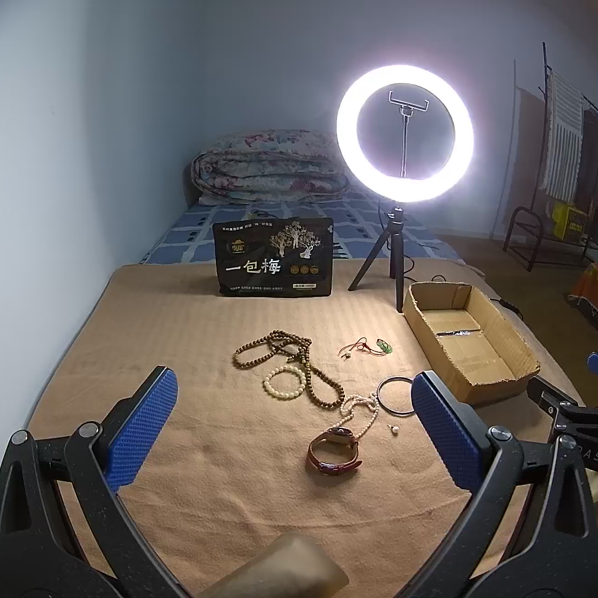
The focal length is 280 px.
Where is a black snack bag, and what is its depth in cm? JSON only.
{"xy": [276, 256], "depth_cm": 56.5}
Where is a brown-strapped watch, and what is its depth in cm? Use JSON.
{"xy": [337, 434], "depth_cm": 30.3}
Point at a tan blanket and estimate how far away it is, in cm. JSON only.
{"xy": [225, 480], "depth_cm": 26.4}
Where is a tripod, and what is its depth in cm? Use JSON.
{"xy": [393, 231], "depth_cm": 52.7}
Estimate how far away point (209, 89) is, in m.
1.317
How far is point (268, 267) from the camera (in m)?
0.570
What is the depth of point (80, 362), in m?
0.385
